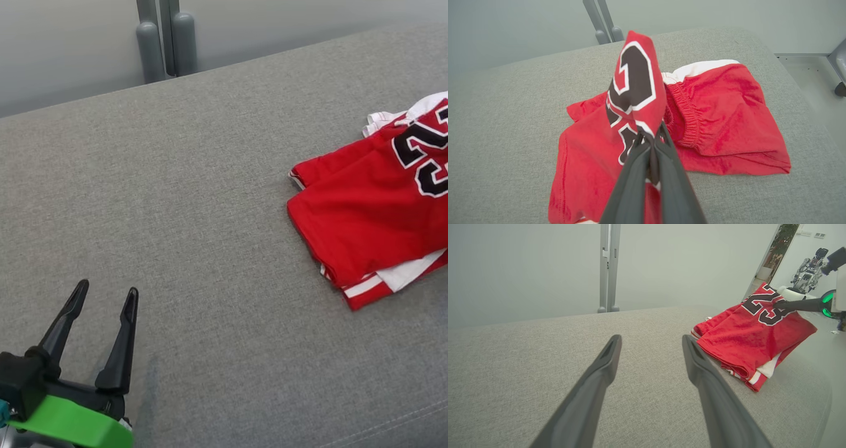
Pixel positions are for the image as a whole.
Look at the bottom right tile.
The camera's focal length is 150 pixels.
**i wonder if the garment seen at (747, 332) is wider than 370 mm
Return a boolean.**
false

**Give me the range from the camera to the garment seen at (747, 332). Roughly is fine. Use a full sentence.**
The distance between the lens and the garment seen at (747, 332) is 319 mm.

